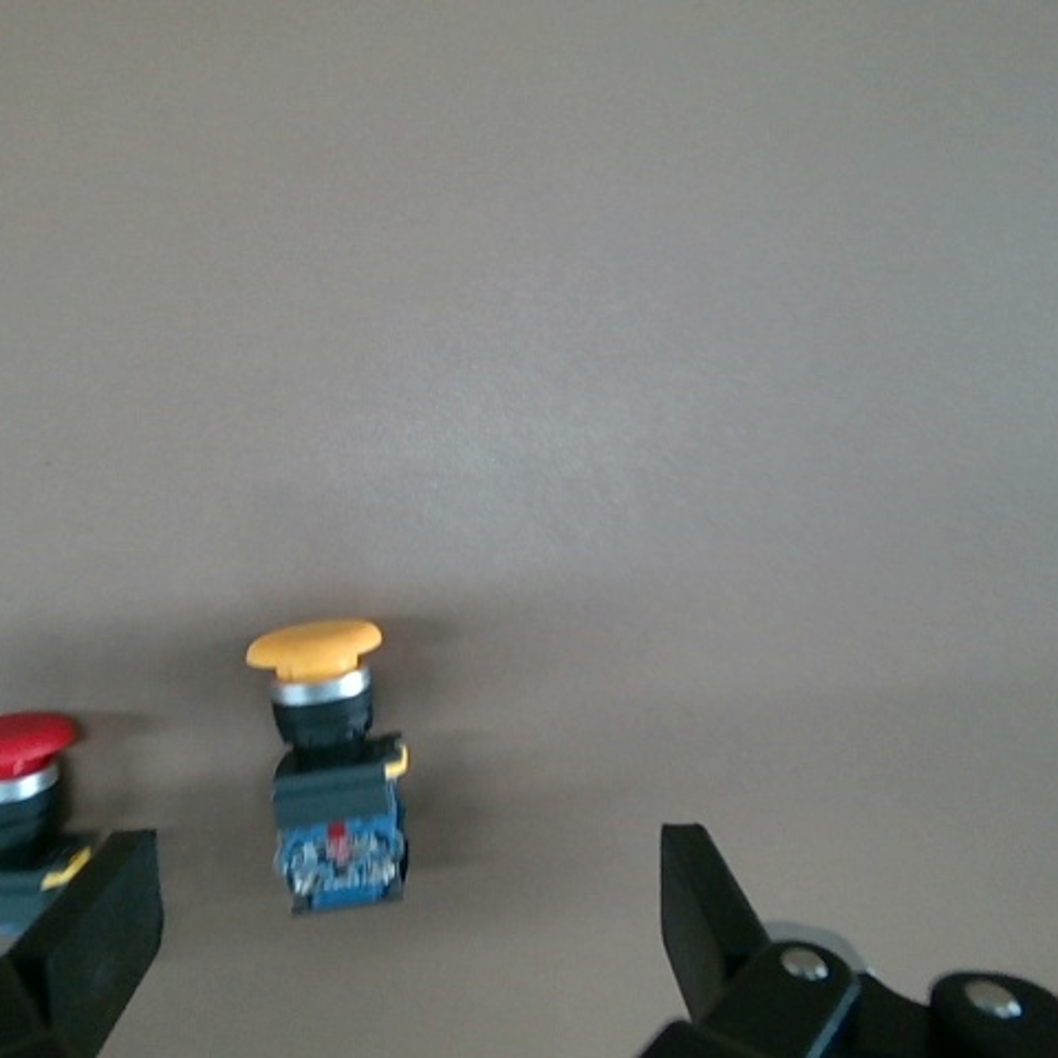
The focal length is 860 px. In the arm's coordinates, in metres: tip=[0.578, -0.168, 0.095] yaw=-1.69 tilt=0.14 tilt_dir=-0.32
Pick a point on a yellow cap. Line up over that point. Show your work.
Yellow cap: at (316, 651)
Where the gripper would land: (419, 728)
Gap right in the picture ≈ -0.028 m
Gap up in the picture ≈ 0.027 m
Picture right, in the arm's axes = (cos(yaw), sin(yaw)) = (cos(-1.69), sin(-1.69)) = (-0.119, -0.993)
Picture up, in the arm's axes = (-sin(yaw), cos(yaw)) = (0.993, -0.119)
Move = gap right × picture right + gap up × picture up = -0.028 × (-0.119, -0.993) + 0.027 × (0.993, -0.119) = (0.030, 0.025) m
Goal = tip + move = (0.578, -0.168) + (0.030, 0.025) = (0.608, -0.143) m
Distance to move = √(0.030² + 0.025²) = 0.039 m
Lined up before the move (within 0.02 m)? 0.039 ≥ 0.02, so no
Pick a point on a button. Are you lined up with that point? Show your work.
Button: at (16, 743)
Where the gripper would land: (419, 728)
Gap right in the picture ≈ -0.115 m
Gap up in the picture ≈ 0.001 m
Picture right, in the arm's axes = (cos(yaw), sin(yaw)) = (cos(-1.69), sin(-1.69)) = (-0.119, -0.993)
Picture up, in the arm's axes = (-sin(yaw), cos(yaw)) = (0.993, -0.119)
Move = gap right × picture right + gap up × picture up = -0.115 × (-0.119, -0.993) + 0.001 × (0.993, -0.119) = (0.015, 0.114) m
Goal = tip + move = (0.578, -0.168) + (0.015, 0.114) = (0.593, -0.054) m
Distance to move = √(0.015² + 0.114²) = 0.115 m
Lined up (within 0.02 m)? 0.115 ≥ 0.02, so no
